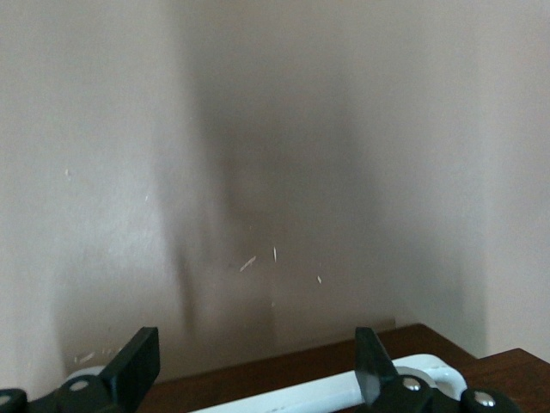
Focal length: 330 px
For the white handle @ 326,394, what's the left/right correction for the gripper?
Right by 3.8 cm.
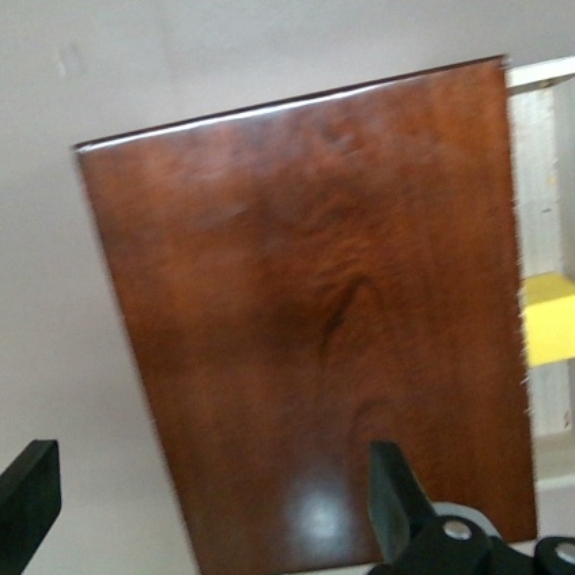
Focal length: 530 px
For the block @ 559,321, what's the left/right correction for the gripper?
Right by 23.5 cm.
